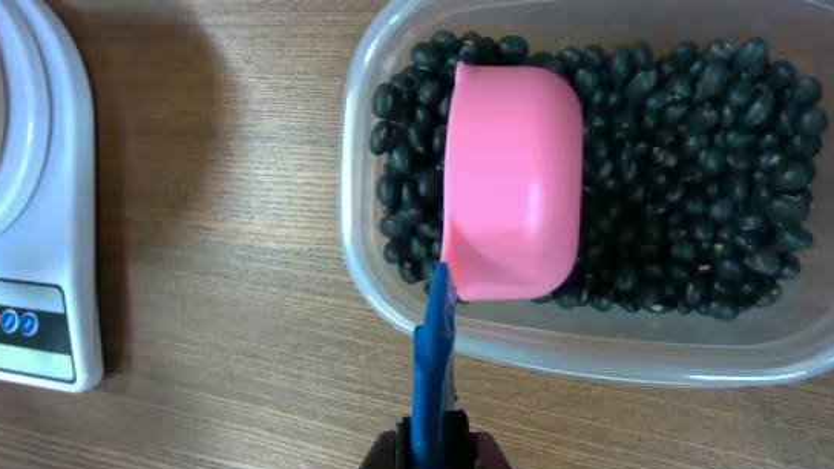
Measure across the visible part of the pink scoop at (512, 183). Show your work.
True span: about 6.5 cm
Edges: (509, 297), (516, 68)
Apparent span = sqrt((516 - 509)^2 + (297 - 68)^2) = 229 px
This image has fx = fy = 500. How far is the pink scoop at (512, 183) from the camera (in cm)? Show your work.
Distance from the camera = focal length * true span / apparent span = 500 * 6.5 / 229 = 14.2 cm
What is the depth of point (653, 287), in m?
0.174
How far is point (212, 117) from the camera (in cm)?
25.0
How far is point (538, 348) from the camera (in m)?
0.152
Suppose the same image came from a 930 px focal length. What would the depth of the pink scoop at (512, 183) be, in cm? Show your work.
Distance from the camera = focal length * true span / apparent span = 930 * 6.5 / 229 = 26.4 cm
